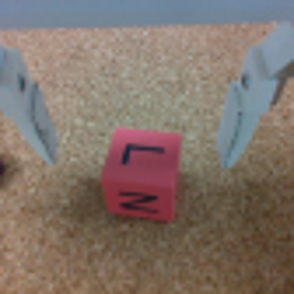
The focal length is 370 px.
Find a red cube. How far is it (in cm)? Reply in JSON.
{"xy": [141, 176], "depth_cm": 17.4}
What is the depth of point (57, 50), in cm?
29.7
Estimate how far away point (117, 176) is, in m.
0.174
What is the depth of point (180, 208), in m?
0.201
